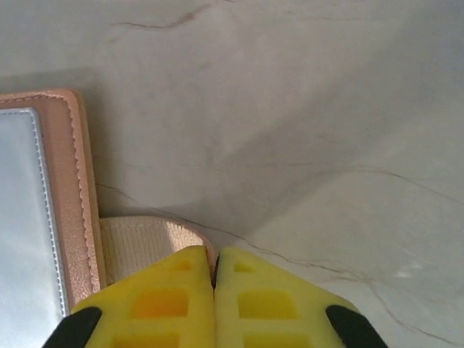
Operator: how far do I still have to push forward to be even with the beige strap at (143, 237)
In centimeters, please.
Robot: 1.8cm.
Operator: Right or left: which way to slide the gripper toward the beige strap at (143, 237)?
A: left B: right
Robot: A: left
